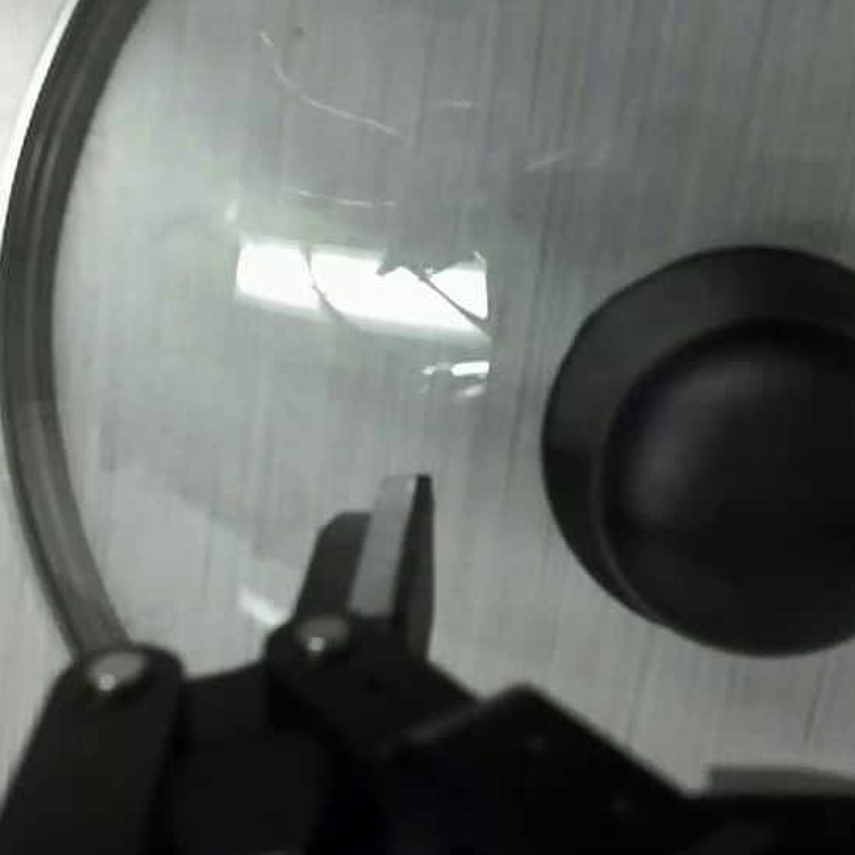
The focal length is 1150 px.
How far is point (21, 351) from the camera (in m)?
0.20
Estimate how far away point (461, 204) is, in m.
0.20
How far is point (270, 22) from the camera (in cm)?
19.1
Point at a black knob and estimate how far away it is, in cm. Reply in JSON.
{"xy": [768, 465], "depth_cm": 15.6}
